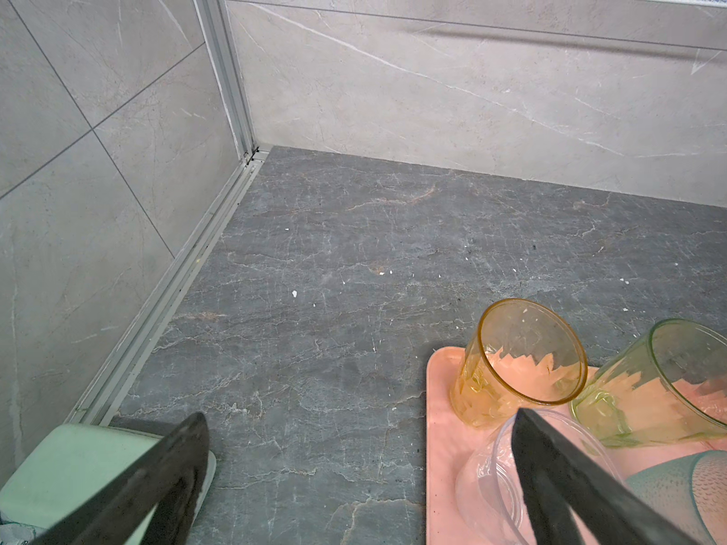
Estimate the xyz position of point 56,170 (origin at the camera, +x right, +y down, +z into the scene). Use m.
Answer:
(-0.322, -0.100, 0.313)

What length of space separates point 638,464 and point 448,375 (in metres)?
0.20

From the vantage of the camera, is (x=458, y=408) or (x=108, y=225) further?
(x=108, y=225)

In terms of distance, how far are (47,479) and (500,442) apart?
0.38 metres

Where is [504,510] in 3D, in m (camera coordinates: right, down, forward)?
(0.084, 0.132, 0.188)

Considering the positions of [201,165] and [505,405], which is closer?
[505,405]

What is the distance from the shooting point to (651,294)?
0.45 m

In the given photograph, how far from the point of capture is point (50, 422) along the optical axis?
14.10 inches

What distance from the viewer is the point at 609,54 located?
0.45m

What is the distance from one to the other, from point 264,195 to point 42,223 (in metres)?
0.29

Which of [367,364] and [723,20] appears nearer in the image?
[367,364]

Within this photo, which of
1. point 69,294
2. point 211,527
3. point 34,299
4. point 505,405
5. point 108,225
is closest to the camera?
point 505,405

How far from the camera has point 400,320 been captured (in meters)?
0.41

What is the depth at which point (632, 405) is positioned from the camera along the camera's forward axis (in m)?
0.28

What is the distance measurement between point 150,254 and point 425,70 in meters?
0.53

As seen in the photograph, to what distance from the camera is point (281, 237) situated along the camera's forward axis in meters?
0.49

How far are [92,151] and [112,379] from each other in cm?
25.6

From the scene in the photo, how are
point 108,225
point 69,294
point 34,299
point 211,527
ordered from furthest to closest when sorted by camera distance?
point 108,225, point 69,294, point 34,299, point 211,527

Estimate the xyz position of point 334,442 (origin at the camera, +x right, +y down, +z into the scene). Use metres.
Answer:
(-0.031, 0.167, 0.330)

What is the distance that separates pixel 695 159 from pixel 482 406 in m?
0.63

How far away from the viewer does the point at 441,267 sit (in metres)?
0.47

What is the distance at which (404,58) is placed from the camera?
19.76 inches

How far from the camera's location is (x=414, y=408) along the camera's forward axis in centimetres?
35.3
